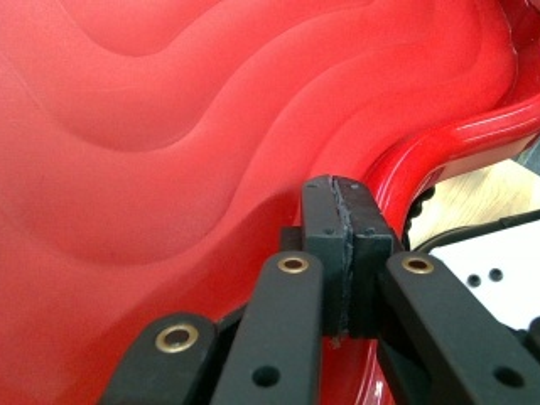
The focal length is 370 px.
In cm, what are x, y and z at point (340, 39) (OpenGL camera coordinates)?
(3.1, 7.3, -16.0)

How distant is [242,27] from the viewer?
0.14 m

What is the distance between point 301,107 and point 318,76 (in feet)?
0.05

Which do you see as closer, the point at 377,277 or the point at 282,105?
the point at 377,277

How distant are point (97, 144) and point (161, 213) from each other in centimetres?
3.2

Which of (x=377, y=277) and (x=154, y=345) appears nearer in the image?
(x=154, y=345)

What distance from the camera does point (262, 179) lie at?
5.47 inches

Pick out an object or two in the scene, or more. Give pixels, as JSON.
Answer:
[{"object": "red wavy lid", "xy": [149, 167]}]

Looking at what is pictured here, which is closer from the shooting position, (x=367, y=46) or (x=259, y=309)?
(x=259, y=309)

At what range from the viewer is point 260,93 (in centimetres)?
14.8

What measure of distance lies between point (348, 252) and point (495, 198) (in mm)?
518

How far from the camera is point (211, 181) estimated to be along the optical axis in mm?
140

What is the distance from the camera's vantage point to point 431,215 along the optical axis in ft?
1.59

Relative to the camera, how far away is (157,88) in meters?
0.13

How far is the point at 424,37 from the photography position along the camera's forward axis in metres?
0.17

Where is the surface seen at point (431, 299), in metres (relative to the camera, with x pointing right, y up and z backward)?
(0.028, -0.017, -0.061)

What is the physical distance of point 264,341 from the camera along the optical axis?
0.06m

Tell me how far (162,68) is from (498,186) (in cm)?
53.3
